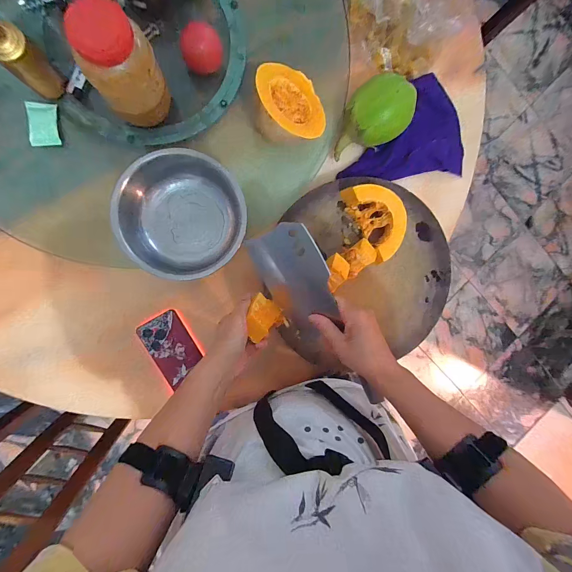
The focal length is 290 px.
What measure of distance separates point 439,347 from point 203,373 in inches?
54.29

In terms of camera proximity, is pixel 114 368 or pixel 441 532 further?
pixel 114 368

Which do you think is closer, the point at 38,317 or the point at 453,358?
the point at 38,317

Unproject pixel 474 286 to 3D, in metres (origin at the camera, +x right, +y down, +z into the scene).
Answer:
(0.937, 0.003, 1.433)

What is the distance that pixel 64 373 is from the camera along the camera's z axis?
0.51m

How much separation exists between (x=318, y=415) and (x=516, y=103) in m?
1.80

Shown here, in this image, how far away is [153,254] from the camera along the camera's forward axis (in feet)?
1.58

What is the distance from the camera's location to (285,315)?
0.44 metres

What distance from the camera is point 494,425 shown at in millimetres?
1469

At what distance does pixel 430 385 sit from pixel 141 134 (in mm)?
1519

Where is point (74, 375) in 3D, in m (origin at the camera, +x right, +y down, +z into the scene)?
(-0.377, 0.159, 0.512)

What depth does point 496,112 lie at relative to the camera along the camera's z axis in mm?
1395

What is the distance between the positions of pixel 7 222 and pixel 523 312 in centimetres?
197.3

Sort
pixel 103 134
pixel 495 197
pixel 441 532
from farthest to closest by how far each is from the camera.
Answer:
pixel 495 197 → pixel 103 134 → pixel 441 532

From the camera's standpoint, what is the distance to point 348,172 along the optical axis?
553mm

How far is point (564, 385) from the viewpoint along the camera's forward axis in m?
1.52

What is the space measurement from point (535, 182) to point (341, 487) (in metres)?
1.83

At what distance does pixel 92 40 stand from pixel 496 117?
1725 millimetres

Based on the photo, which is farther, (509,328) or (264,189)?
(509,328)

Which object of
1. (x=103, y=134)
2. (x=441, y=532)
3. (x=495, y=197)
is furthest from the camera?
(x=495, y=197)

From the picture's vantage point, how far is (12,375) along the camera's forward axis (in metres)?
0.49

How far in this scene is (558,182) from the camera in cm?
147.6

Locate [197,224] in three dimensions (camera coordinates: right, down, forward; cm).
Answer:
(-16.0, -11.2, 52.2)
